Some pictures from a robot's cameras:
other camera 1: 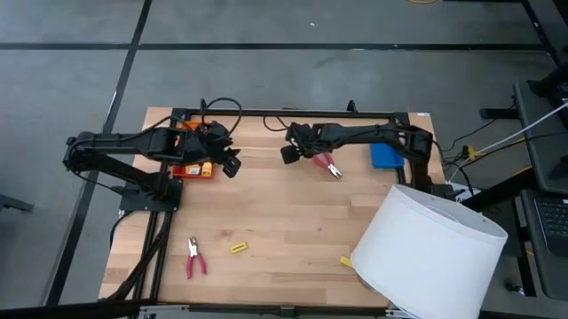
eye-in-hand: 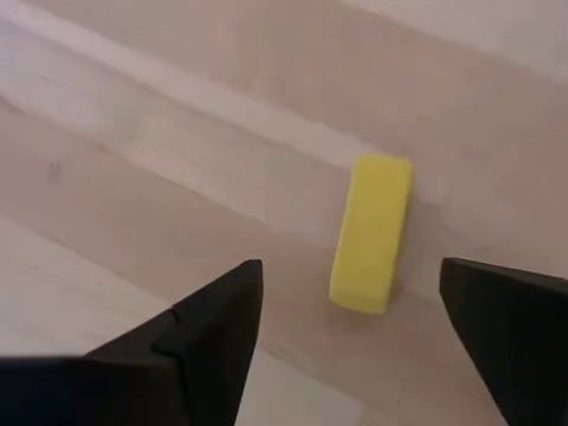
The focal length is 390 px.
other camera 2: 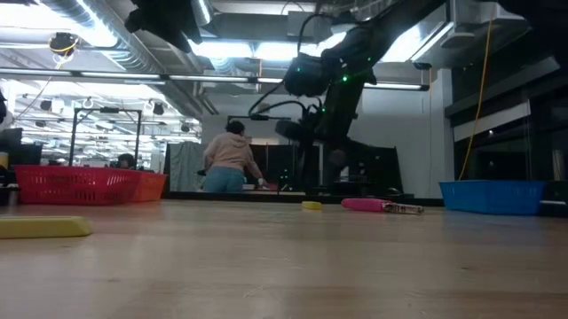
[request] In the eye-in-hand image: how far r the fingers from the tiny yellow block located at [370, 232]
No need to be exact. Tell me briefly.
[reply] Around 33 millimeters, I'd say.
